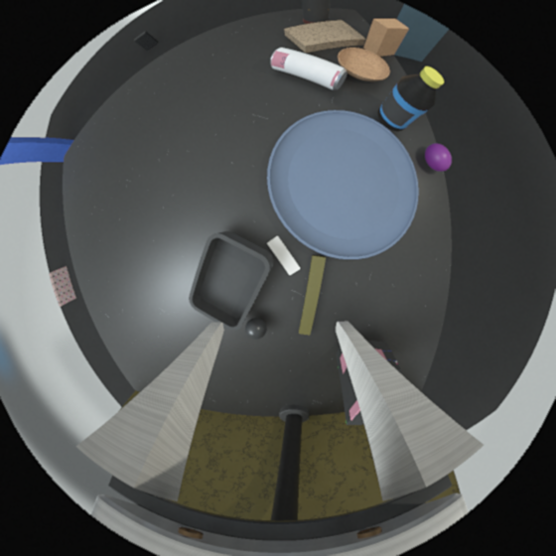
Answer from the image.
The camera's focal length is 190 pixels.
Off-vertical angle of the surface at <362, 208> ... 90°
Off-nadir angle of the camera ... 20°
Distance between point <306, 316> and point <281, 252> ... 5 inches
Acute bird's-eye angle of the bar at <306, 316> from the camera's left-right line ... 84°
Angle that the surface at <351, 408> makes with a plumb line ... 1°
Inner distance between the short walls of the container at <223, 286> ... 6 inches
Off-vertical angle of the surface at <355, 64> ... 88°
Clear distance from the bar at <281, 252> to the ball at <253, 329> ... 4 inches
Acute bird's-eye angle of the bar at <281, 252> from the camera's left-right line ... 55°
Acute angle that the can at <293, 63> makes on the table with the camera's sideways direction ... 31°
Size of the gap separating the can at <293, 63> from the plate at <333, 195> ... 2 inches
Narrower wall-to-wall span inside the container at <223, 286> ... 4 inches
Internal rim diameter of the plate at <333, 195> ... 10 inches
